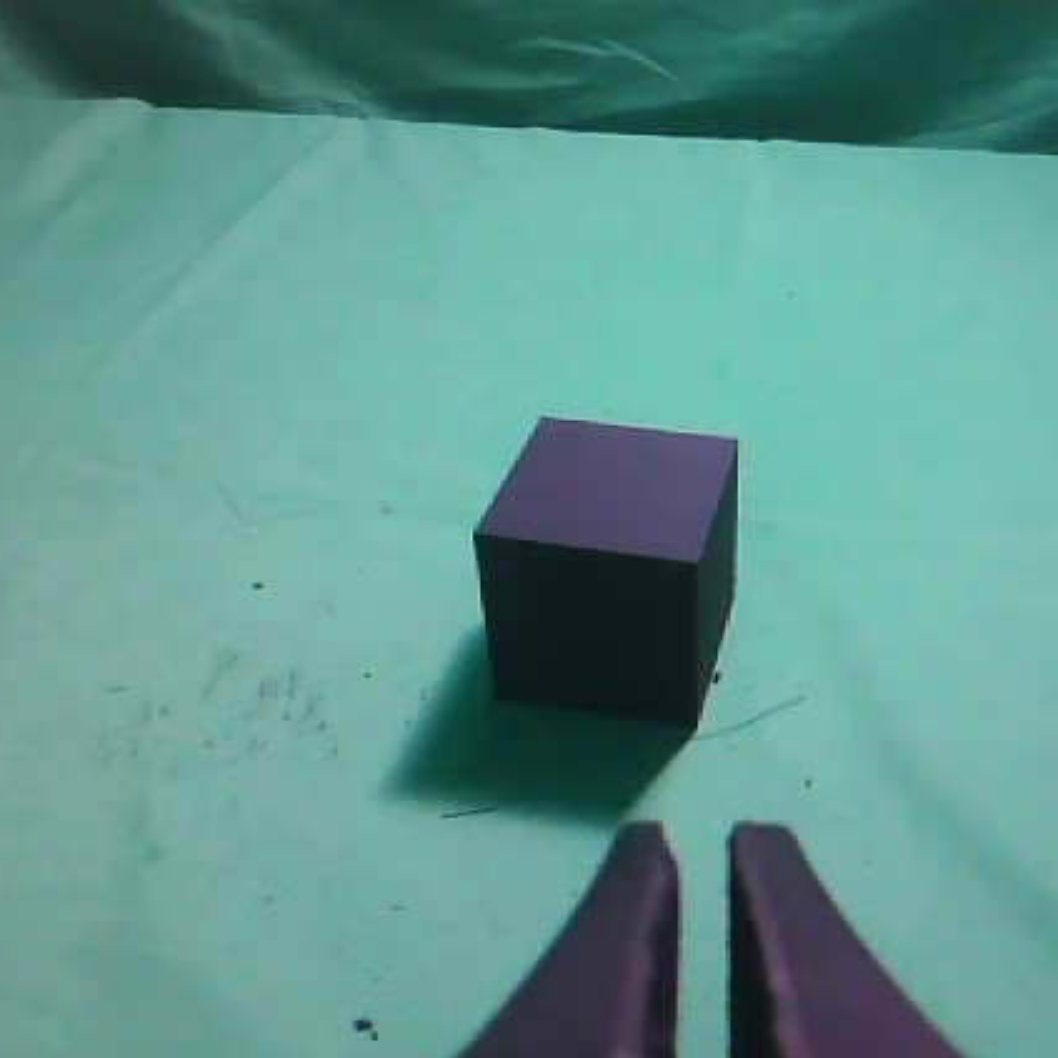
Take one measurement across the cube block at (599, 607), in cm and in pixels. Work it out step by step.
Physical size ~ 7.4 cm
Edges: (588, 710), (620, 426)
Size in pixels = sqrt((620 - 588)**2 + (710 - 426)**2) = 286 px
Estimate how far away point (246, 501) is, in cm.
38.8
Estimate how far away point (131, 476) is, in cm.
40.0
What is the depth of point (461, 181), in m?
0.607
